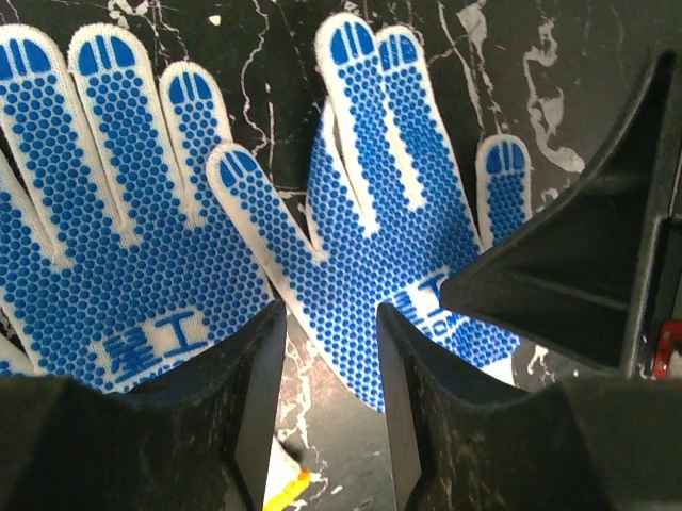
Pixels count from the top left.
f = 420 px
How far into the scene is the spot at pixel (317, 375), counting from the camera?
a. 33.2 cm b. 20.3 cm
b
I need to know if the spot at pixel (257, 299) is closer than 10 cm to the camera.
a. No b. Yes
a
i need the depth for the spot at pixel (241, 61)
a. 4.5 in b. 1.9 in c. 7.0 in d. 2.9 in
c
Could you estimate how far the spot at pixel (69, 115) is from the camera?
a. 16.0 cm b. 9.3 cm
a
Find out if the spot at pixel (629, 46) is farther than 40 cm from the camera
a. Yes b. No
b
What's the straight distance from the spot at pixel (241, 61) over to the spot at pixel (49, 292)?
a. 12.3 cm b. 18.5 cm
a
